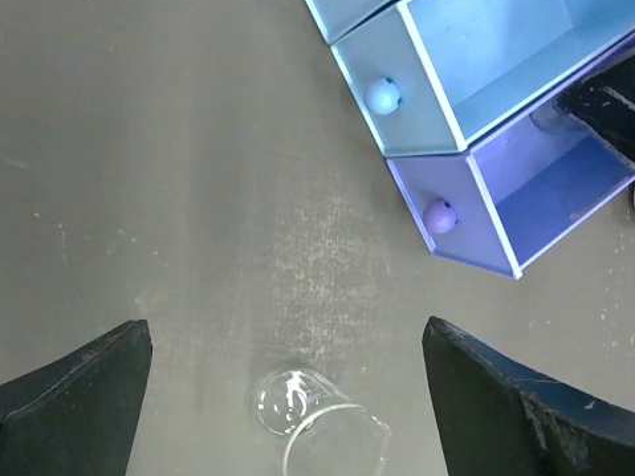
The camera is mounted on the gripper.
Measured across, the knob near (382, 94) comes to 1.9 cm.
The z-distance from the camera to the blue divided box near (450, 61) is 31.8 cm.
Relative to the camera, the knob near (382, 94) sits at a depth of 27.0 cm.
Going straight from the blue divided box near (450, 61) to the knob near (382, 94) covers 7.9 cm.
